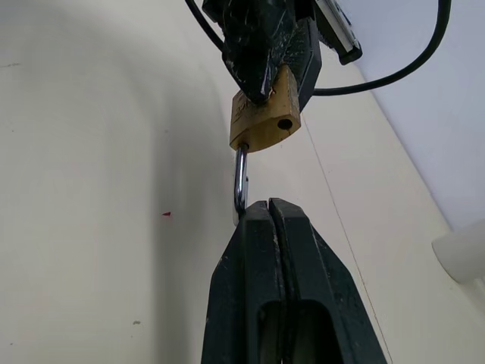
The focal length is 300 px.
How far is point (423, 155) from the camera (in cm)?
60.9
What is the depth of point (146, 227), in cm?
17.3
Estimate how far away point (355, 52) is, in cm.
14.8
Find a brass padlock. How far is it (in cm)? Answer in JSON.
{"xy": [260, 127], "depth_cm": 11.1}
